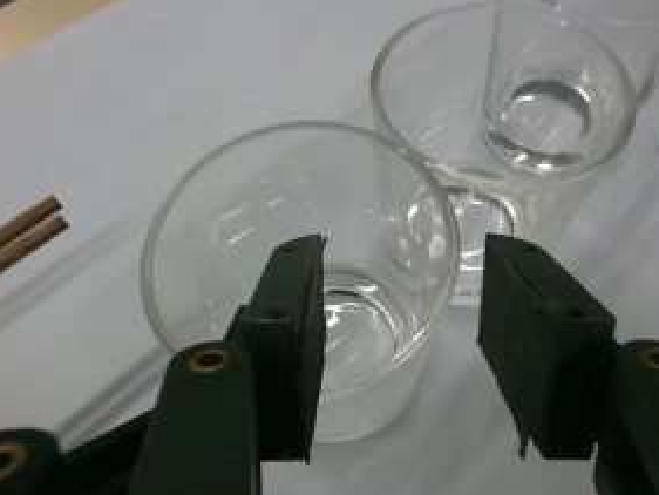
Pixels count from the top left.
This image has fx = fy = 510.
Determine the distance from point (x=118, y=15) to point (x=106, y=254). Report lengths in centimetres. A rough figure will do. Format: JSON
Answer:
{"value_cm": 17}
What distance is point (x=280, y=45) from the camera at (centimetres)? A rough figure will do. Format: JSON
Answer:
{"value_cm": 29}
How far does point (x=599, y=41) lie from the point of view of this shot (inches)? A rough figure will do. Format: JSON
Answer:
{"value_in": 6}
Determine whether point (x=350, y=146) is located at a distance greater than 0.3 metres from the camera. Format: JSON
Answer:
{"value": false}
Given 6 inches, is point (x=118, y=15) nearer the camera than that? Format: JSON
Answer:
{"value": false}
